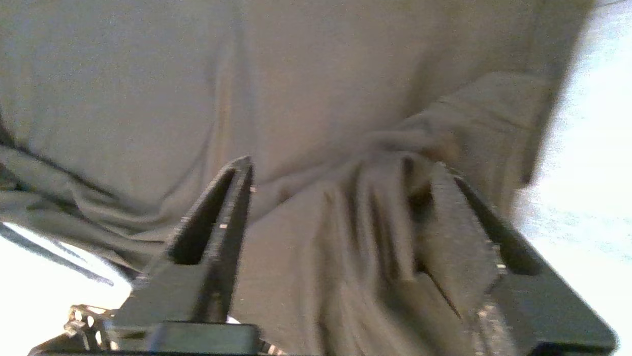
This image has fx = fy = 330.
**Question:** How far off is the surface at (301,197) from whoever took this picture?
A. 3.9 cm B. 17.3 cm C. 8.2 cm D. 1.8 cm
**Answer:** B.

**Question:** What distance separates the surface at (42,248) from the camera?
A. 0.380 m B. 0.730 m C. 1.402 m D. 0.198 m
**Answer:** A.

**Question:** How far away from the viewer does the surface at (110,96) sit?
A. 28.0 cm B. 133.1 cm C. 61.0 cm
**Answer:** A.

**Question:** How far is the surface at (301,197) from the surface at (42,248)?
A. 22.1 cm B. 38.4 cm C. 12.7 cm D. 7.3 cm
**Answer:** B.

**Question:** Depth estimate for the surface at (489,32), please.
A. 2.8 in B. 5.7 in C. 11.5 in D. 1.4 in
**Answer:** B.

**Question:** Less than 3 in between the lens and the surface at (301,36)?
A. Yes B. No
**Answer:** B.

